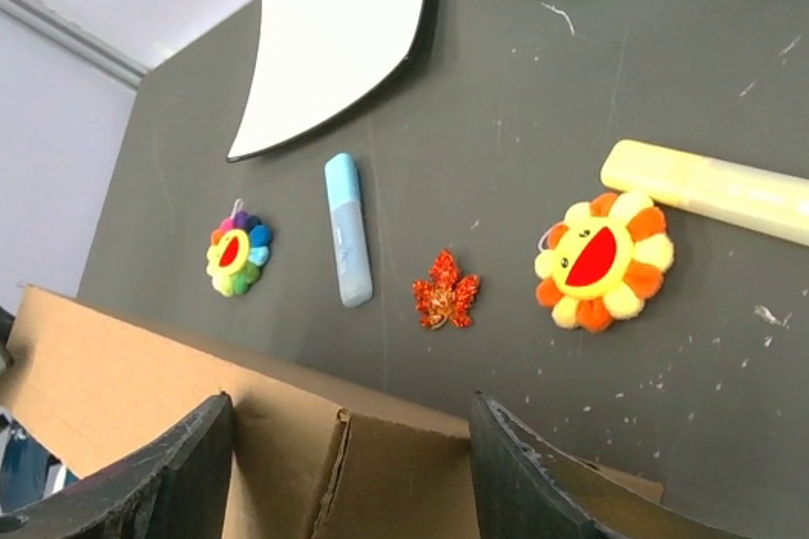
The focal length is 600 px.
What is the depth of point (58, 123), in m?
0.819
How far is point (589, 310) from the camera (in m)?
0.270
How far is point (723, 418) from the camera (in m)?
0.234
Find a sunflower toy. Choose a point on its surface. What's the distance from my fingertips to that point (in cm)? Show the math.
Where the fingertips would meet: pixel (357, 410), depth ≈ 14.9 cm
Sunflower toy: pixel (605, 258), depth ≈ 26.4 cm
Ahead = object depth - fingertip depth = 26.4 - 14.9 = 11.5 cm
Right of the fingertips ≈ 10.7 cm
Down from the fingertips ≈ -5.1 cm
Straight-line distance = sqrt(ahead^2 + right^2 + down^2) = sqrt(11.5^2 + 10.7^2 + (-5.1)^2) = 16.5 cm
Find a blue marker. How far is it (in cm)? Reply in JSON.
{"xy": [339, 170], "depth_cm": 42.7}
